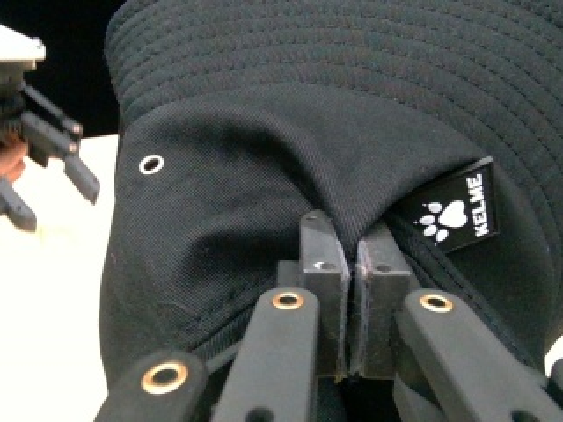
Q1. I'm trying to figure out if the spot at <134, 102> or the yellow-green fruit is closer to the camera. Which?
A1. Not in frame

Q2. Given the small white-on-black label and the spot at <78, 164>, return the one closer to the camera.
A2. The small white-on-black label

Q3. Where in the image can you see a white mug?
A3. No white mug in view

